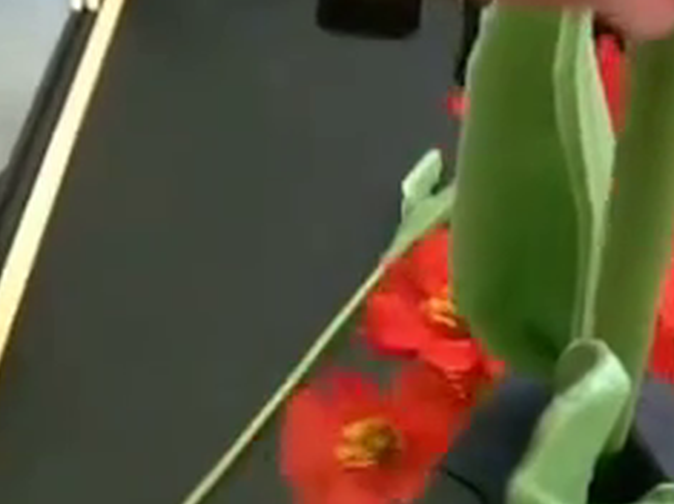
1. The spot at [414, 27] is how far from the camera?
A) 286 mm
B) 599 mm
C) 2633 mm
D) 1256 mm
A) 286 mm
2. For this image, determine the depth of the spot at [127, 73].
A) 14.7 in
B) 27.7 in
B) 27.7 in
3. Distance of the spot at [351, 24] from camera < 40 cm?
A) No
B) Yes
B) Yes
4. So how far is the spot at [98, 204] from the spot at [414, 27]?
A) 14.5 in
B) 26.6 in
A) 14.5 in
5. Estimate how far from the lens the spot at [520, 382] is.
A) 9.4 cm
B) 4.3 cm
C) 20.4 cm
A) 9.4 cm
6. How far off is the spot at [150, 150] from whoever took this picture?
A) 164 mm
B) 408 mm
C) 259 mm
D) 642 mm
D) 642 mm
